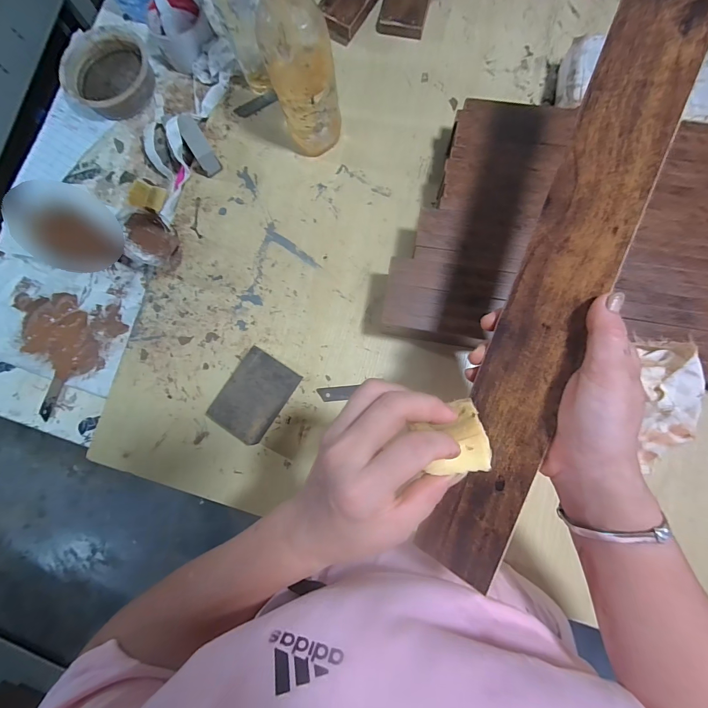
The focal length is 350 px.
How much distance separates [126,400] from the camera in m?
0.454

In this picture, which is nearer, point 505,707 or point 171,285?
point 505,707

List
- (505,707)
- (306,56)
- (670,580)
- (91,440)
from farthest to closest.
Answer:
(91,440)
(306,56)
(670,580)
(505,707)

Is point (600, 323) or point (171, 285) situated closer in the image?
point (600, 323)

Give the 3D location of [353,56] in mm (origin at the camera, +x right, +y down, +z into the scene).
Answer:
(-1, -424, 502)

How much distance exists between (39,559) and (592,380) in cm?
192.4

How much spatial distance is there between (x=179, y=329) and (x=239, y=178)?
223 millimetres

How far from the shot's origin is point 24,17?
111.6cm

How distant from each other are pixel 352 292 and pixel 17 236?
393 mm

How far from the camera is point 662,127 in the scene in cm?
22.4

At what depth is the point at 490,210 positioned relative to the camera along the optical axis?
1.287ft

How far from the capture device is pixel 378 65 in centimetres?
49.6

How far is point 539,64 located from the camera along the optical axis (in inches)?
18.93

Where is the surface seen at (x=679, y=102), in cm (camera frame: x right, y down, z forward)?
(20.4, -15.8, 22.0)

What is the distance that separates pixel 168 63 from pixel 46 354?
46.4 cm

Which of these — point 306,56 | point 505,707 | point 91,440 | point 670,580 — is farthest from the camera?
point 91,440

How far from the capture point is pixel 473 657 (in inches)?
7.88

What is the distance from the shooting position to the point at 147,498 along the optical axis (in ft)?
4.417

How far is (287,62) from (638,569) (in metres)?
0.510

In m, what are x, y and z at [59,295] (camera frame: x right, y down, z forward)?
(-0.413, -0.082, 0.494)

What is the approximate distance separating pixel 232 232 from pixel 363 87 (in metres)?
0.273

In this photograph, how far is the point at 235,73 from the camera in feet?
1.643

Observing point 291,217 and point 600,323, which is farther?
point 291,217
